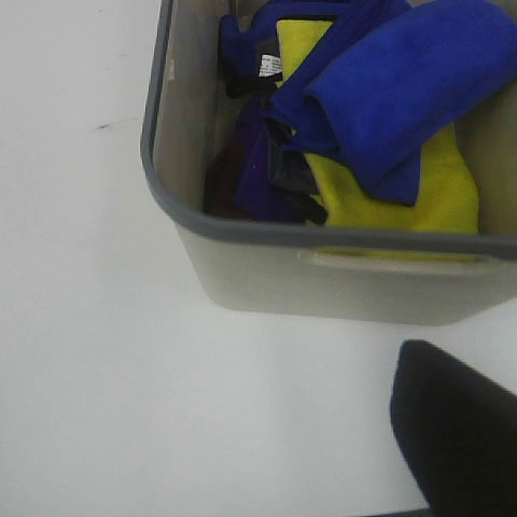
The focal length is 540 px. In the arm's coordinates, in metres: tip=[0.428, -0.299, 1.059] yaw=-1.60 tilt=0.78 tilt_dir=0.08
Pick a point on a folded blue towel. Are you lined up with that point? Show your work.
Folded blue towel: at (394, 75)
Going straight down, the gripper lands at: (226, 446)
Gap right in the picture: about 0.123 m
Gap up in the picture: about 0.226 m
Picture right, in the arm's axes = (cos(yaw), sin(yaw)) = (cos(-1.60), sin(-1.60)) = (-0.029, -1.000)
Picture up, in the arm's axes = (-sin(yaw), cos(yaw)) = (1.000, -0.029)
Move = gap right * picture right + gap up * picture up = 0.123 * (-0.029, -1.000) + 0.226 * (1.000, -0.029) = (0.222, -0.130) m
Goal = tip + move = (0.428, -0.299) + (0.222, -0.130) = (0.650, -0.429) m
Distance to move = sqrt(0.222^2 + (-0.130)^2) = 0.257 m
Lined up (within 0.02 m)? 0.257 >= 0.02, so no
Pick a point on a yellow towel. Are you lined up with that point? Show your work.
Yellow towel: at (447, 192)
Going straight down, the gripper lands at: (226, 446)
Gap right in the picture: about 0.165 m
Gap up in the picture: about 0.166 m
Picture right, in the arm's axes = (cos(yaw), sin(yaw)) = (cos(-1.60), sin(-1.60)) = (-0.029, -1.000)
Picture up, in the arm's axes = (-sin(yaw), cos(yaw)) = (1.000, -0.029)
Move = gap right * picture right + gap up * picture up = 0.165 * (-0.029, -1.000) + 0.166 * (1.000, -0.029) = (0.161, -0.170) m
Goal = tip + move = (0.428, -0.299) + (0.161, -0.170) = (0.589, -0.469) m
Distance to move = sqrt(0.161^2 + (-0.170)^2) = 0.234 m
Lined up (within 0.02 m)? 0.234 >= 0.02, so no
